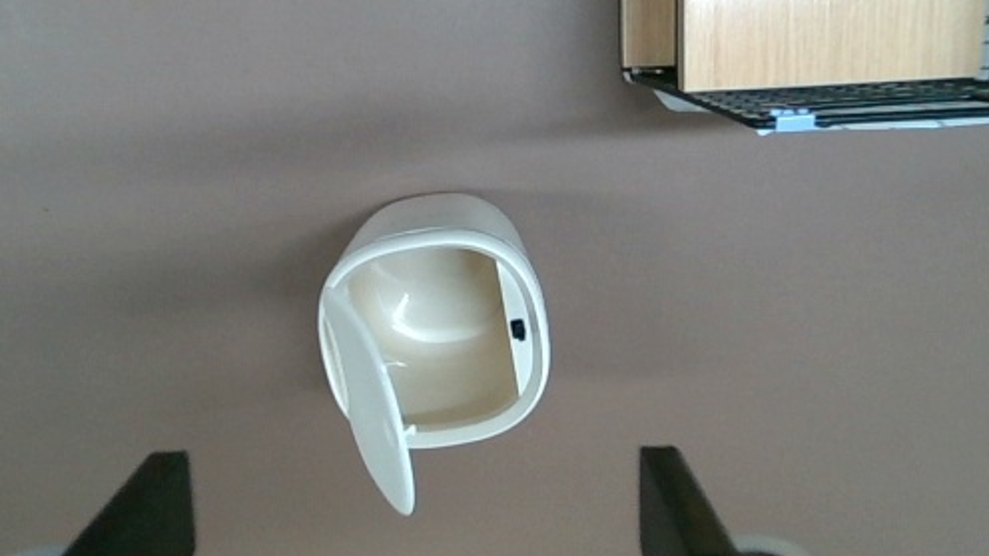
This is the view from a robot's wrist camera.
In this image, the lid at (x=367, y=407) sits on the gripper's left.
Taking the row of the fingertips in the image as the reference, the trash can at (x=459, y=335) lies above it.
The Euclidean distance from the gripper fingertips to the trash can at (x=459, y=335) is 373 mm.
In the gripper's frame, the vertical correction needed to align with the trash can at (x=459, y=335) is 100 mm down.
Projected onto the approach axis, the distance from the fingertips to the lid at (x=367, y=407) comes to 258 mm.
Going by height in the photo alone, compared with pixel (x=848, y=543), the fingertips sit higher.
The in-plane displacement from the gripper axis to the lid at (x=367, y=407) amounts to 49 mm left and 107 mm down.
